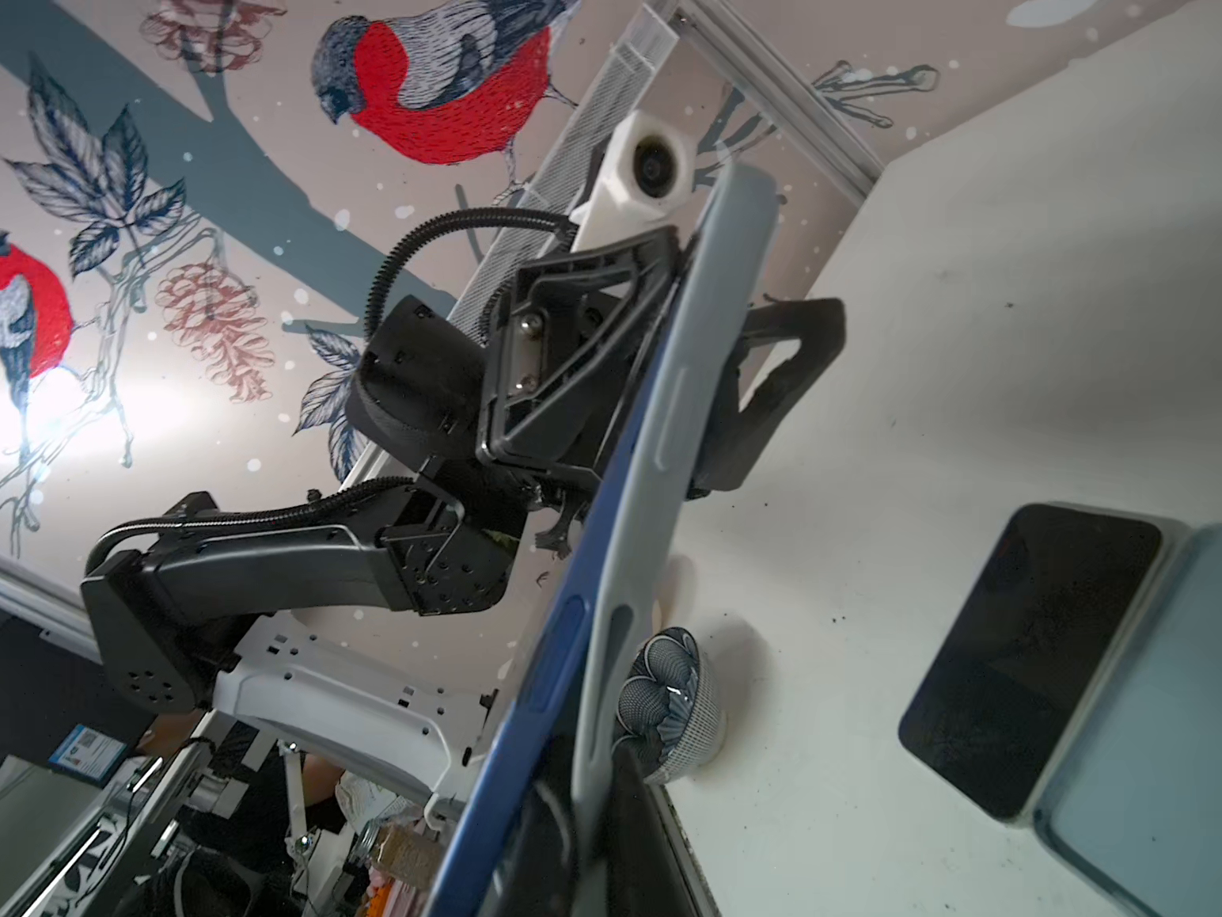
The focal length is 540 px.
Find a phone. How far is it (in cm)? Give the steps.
Location: (1069, 565)
Endpoints: (952, 783), (1097, 513)
Span in pixels = √((1097 − 952)² + (783 − 513)²) = 306 px
True span ≈ 14.5 cm
Distance from the camera = focal length × true span ÷ span in pixels = 540 × 14.5 ÷ 306 = 25.6 cm
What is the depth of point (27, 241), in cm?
61.1
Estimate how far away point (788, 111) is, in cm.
72.2
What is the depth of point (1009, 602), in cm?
28.1
